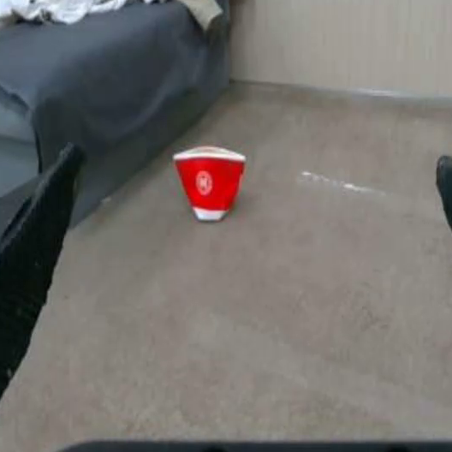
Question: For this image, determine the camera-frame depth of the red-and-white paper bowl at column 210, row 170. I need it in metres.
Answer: 0.848 metres

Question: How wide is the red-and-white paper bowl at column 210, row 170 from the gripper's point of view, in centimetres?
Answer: 12.7 centimetres

